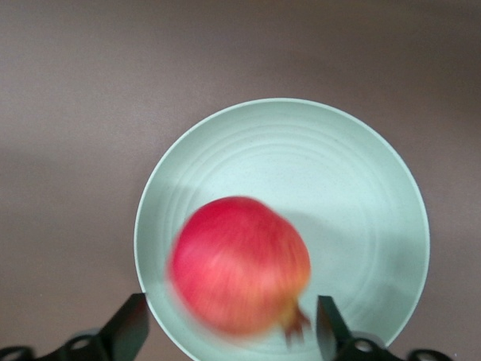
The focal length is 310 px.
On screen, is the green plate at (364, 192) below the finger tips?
no
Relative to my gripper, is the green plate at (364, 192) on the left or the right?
right
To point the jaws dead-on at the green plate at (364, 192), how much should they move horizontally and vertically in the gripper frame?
104 mm right, then 48 mm up
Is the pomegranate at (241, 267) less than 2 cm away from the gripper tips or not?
no
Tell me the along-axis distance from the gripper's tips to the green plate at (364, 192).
100 mm
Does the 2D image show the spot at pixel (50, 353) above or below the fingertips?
below
